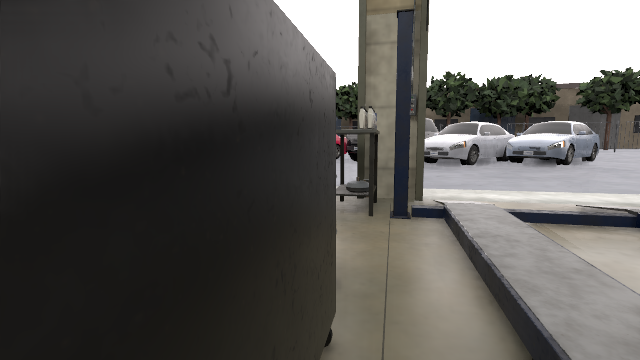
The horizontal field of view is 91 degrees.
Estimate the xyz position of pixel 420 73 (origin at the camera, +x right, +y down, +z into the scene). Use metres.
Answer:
(1.227, -1.300, 3.821)

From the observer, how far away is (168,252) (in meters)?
0.292

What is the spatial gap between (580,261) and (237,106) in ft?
6.294

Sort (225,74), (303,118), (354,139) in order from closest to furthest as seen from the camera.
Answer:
1. (225,74)
2. (303,118)
3. (354,139)

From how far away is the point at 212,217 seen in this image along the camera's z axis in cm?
36.2

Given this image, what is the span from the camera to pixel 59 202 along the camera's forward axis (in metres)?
0.195

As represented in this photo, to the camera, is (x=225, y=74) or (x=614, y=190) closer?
(x=225, y=74)

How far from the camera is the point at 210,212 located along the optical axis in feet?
1.173

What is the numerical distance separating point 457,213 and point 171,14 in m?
2.729

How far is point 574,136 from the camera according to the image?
9615 mm

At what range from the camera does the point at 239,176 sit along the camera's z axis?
42.3 cm

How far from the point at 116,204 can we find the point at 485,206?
3187 mm

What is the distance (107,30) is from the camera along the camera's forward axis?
8.86 inches

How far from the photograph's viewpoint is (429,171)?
309.34 inches

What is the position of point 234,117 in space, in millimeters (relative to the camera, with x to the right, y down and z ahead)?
(-111, -81, 406)

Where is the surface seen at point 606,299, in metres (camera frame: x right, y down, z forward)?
(1.105, 0.461, 1.208)

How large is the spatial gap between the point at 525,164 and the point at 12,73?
1187.0 centimetres

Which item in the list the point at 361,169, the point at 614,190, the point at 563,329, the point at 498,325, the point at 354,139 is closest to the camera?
the point at 563,329

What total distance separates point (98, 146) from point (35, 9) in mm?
85

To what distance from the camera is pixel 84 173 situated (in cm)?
21.1

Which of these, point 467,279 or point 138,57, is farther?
point 467,279

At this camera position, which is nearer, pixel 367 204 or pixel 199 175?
pixel 199 175

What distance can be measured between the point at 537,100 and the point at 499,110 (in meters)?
2.730
